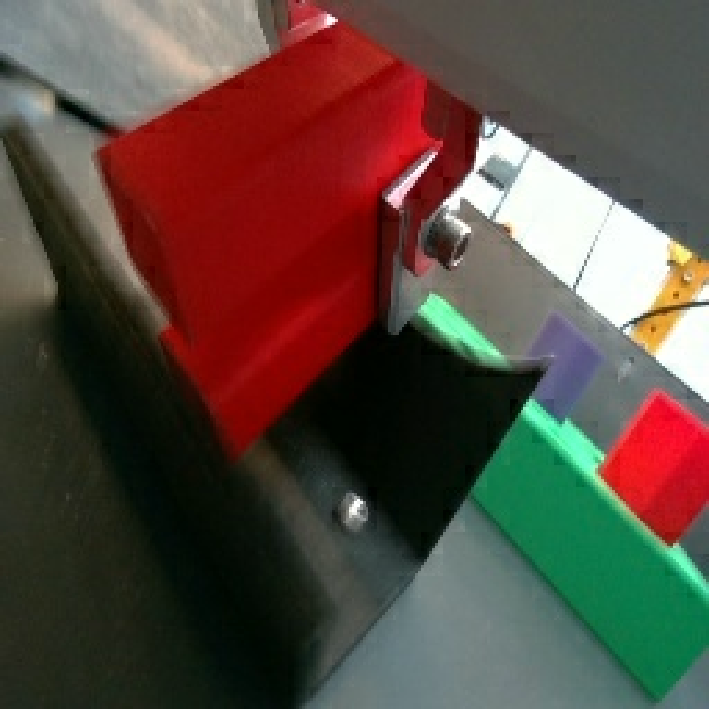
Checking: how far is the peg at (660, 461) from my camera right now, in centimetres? ~23.7 cm
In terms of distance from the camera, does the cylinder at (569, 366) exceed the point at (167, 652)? Yes
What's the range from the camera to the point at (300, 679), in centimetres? ~8.5 cm
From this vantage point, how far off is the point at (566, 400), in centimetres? ~32.7 cm
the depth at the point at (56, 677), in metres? ~0.070 m
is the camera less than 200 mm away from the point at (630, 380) No
